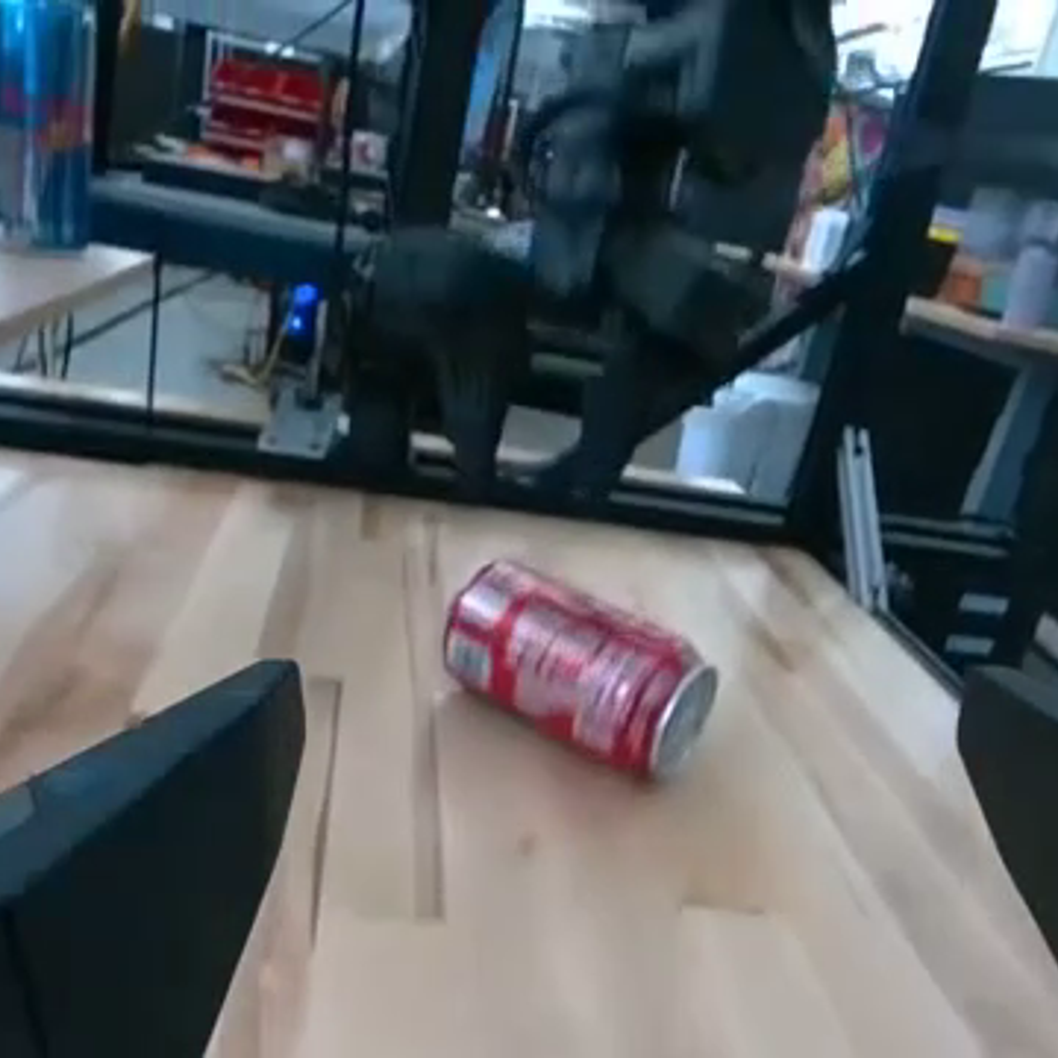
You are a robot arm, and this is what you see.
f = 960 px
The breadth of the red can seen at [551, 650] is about 64 mm.
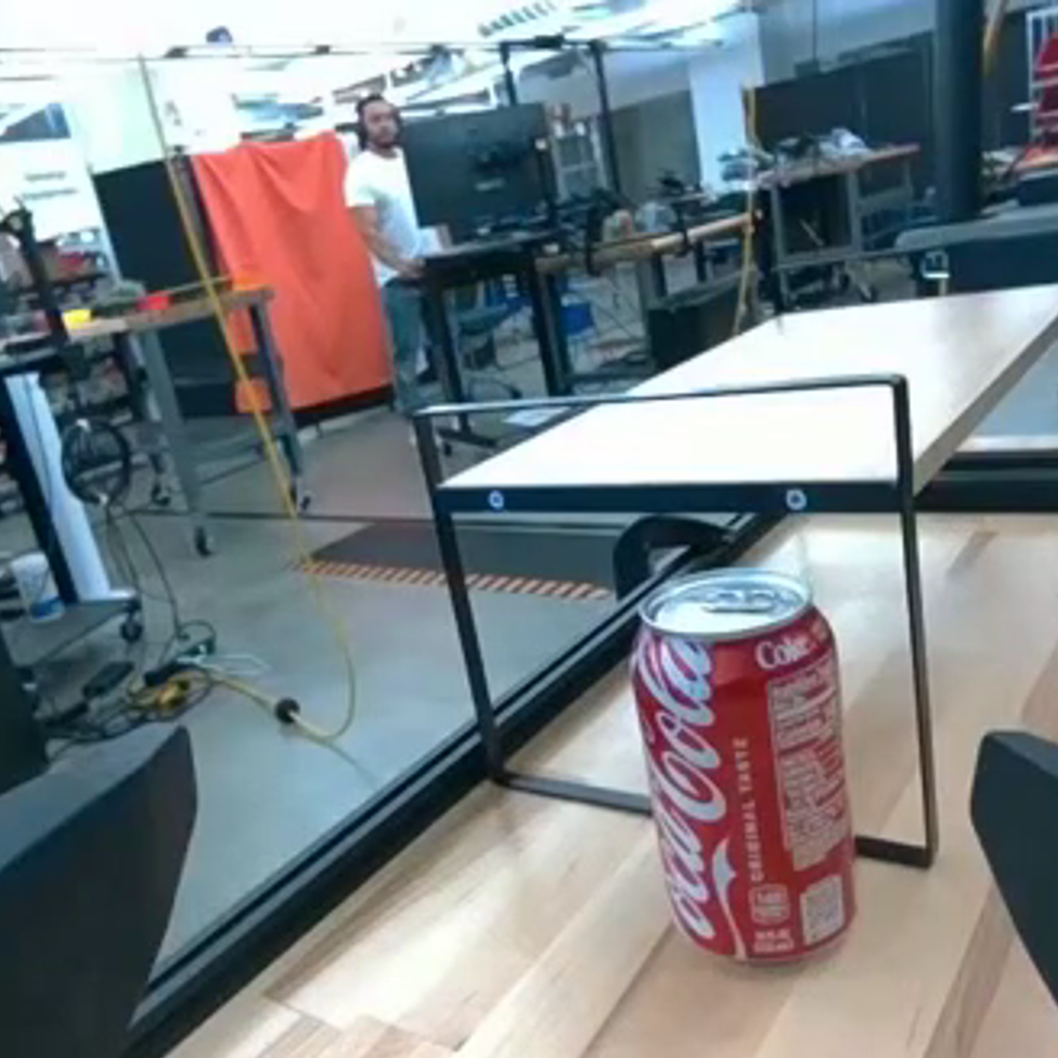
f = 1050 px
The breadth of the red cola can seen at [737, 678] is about 60 mm.
